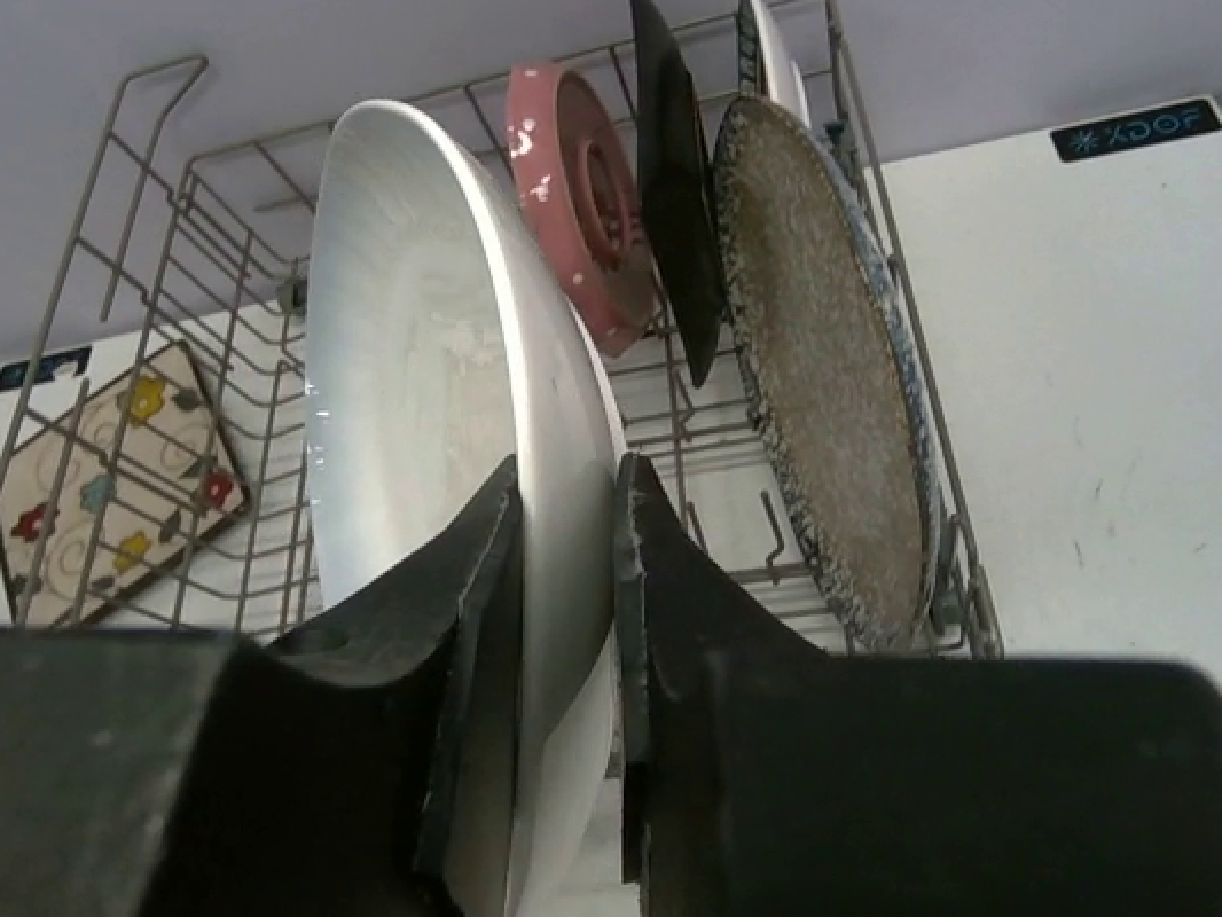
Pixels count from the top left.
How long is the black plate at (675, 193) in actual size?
I'd guess 9.1 inches.
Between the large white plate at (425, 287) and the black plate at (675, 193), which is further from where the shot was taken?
The black plate, it's more distant.
